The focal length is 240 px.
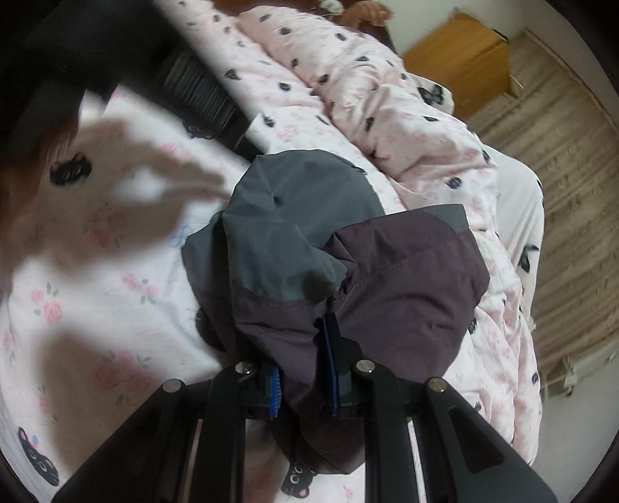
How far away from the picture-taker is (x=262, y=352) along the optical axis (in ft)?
0.292

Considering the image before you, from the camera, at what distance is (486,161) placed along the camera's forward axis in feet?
1.032

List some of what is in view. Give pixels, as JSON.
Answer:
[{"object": "pink cat-print bed", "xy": [96, 310]}]

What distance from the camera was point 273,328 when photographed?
0.305 ft

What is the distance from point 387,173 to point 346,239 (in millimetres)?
372

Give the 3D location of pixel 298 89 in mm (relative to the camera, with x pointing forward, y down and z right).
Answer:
(414, -366, -9)

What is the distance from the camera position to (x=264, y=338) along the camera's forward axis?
0.089 meters

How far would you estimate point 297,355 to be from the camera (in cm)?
8.9

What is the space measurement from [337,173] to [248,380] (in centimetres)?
14.7

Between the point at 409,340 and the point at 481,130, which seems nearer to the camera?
the point at 409,340

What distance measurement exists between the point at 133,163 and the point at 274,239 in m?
0.116

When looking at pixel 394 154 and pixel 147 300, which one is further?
pixel 394 154

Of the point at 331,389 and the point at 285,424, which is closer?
the point at 331,389

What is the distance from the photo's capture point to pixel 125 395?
0.071 meters

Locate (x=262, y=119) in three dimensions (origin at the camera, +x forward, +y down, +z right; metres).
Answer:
(0.274, -0.188, -0.055)

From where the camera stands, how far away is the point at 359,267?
4.80 inches

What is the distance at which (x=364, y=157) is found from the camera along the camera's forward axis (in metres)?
0.414
